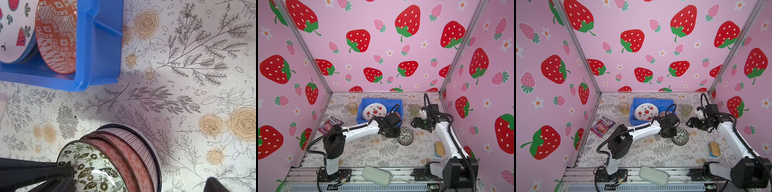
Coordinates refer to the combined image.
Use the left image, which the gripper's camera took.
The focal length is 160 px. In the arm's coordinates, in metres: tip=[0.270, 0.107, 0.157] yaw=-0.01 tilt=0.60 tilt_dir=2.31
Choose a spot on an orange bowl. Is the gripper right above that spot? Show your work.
Orange bowl: at (57, 26)
Where the gripper would land: (182, 129)
Offset right in the image: about -0.191 m
Offset up in the image: about 0.147 m
Image right, in the arm's axes = (cos(yaw), sin(yaw)) = (cos(-0.01), sin(-0.01)) = (1.000, -0.010)
Image up, in the arm's axes = (-sin(yaw), cos(yaw)) = (0.010, 1.000)
Move = offset right * image right + offset up * image up = -0.191 * (1.000, -0.010) + 0.147 * (0.010, 1.000) = (-0.190, 0.149) m
Goal = tip + move = (0.270, 0.107) + (-0.190, 0.149) = (0.080, 0.256) m
Length of the move = sqrt((-0.190)^2 + 0.149^2) = 0.241 m
Lined up (within 0.02 m)? 0.241 >= 0.02, so no
